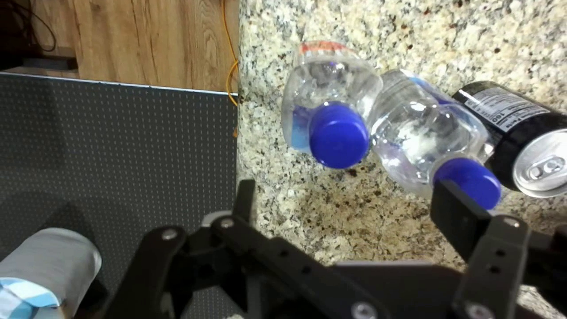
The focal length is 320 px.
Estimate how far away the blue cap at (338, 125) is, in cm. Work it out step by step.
Real size ~ 3.6 cm
Endpoints: (338, 101), (338, 168)
Apparent size = 168 - 101 = 67 px
Distance from the camera = focal length * real size / apparent size = 320 * 3.6 / 67 = 17.2 cm
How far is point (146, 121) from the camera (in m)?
1.27
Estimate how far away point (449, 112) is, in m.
0.20
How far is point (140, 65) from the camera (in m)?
1.18
